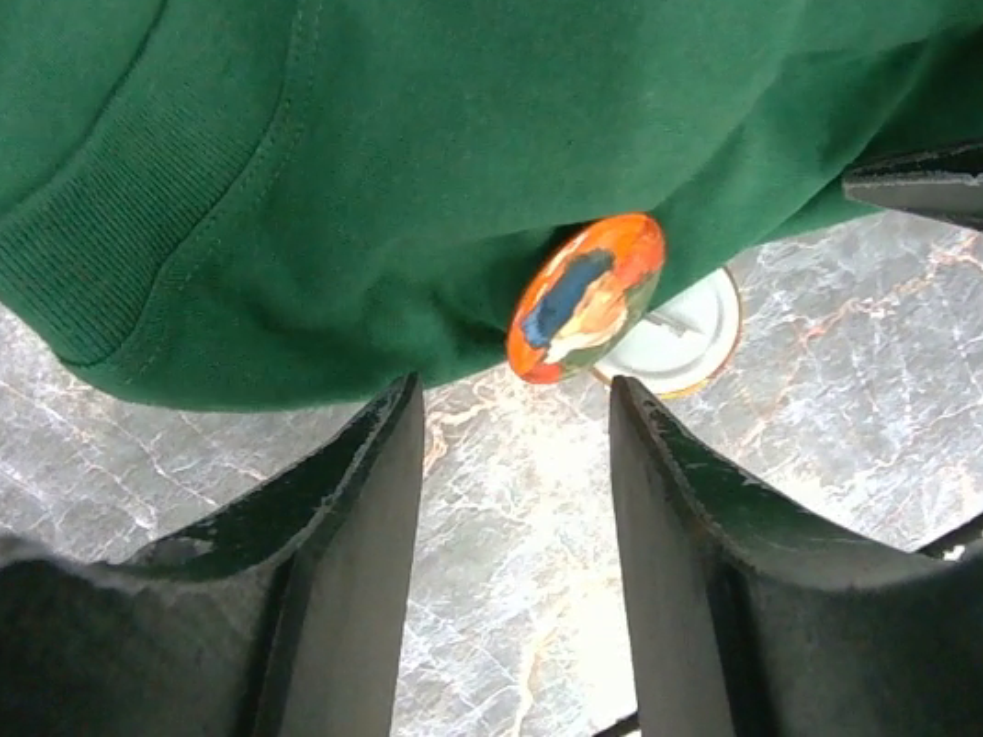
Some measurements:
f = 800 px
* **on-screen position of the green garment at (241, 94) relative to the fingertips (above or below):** Above
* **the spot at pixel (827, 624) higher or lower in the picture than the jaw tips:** Lower
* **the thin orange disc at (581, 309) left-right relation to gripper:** Right
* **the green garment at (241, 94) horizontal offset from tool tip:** Left by 4.4 centimeters
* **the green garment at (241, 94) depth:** 12.8 centimeters
